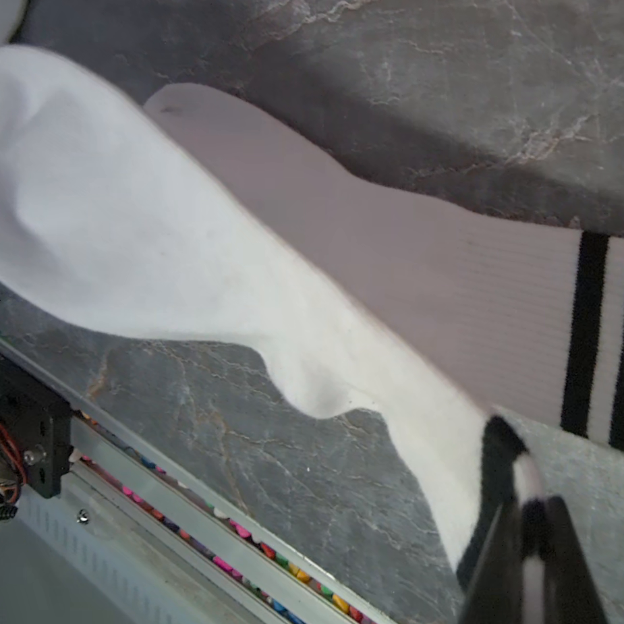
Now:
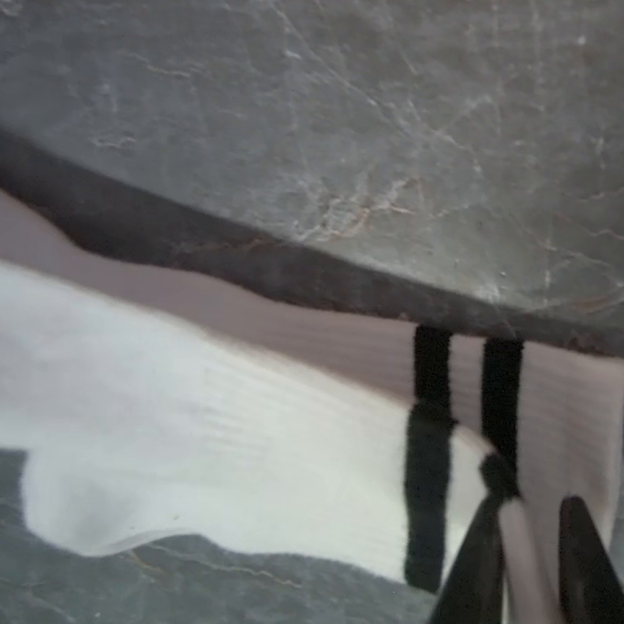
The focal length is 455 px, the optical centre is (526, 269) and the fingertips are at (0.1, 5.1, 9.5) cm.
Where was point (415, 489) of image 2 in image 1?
[574, 356]
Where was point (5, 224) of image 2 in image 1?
[301, 161]
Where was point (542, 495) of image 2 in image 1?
out of view
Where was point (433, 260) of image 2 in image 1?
[602, 174]
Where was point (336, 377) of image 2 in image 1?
[518, 273]
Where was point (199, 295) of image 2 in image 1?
[424, 214]
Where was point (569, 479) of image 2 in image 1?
out of view
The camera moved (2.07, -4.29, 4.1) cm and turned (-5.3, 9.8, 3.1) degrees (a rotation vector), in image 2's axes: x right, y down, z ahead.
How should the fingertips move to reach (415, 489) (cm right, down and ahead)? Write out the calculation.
In image 1: (574, 356)
Lens distortion: small
With the camera's turn undone = (574, 356) rotated by (5.3, -9.8, -3.1) degrees = (499, 312)
Parallax in y = 312 - 489 = -177 px
Pixels from centre = 312 - 269 = 43 px
Depth = (focal length * move down - pixels from centre * move ahead) / parallax = (455 * (-4.29) - 43 * 4.1) / (-177) = (-1951.95 - 176.3) / (-177) = -2128.25 / (-177) = 12.0 cm
Right of the camera ~ -2.9 cm
Down from the camera ~ 5.4 cm
From the fingertips = (right, down, depth) - fingertips = (-2.9, 5.4, 12.0) - (0.1, 5.1, 9.5) = (-3.0, 0.3, 2.5) cm
Would the fingertips close on that exact spot? no
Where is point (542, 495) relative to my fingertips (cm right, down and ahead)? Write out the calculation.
In image 1: out of view, so can't triangulate
Estimated depth ~ 11.3 cm
Right of the camera ~ 0.4 cm
Down from the camera ~ 5.2 cm
From the fingertips = (right, down, depth) - fingertips = (0.4, 5.2, 11.3) - (0.1, 5.1, 9.5) = (0.3, 0.1, 1.8) cm
Would the fingertips close on that exact spot? no
